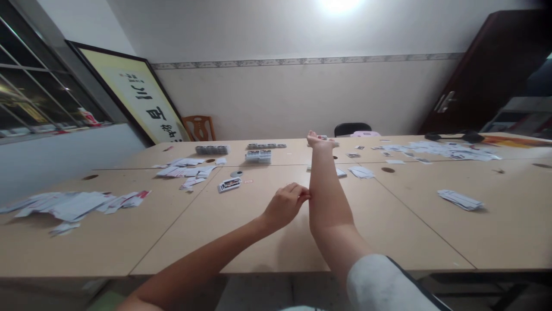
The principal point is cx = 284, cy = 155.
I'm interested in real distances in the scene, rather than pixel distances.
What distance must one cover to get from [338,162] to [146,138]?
7.119 ft

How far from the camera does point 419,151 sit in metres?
0.855

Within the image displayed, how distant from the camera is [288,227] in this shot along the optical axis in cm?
36.4

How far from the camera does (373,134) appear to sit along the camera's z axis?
1.582m

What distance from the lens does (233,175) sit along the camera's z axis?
2.135ft

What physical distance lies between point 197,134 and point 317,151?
2.542 metres

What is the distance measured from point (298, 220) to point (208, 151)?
79.7 cm

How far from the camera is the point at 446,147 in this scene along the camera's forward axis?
90.5 centimetres

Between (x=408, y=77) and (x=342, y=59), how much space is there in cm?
85.9

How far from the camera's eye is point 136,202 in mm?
506

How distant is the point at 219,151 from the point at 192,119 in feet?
5.714

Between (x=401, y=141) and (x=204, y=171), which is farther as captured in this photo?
(x=401, y=141)

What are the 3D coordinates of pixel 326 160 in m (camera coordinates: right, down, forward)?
(0.105, 0.015, 0.342)

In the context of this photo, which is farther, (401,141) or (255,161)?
(401,141)

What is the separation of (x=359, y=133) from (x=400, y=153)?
0.894 m

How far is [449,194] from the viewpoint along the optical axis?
484mm

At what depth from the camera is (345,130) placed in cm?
163.0

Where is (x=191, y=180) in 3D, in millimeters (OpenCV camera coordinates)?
(-424, 149, 620)

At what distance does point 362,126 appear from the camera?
1.670m

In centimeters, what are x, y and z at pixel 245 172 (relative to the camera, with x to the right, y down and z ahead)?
(-19.4, 11.1, 67.4)
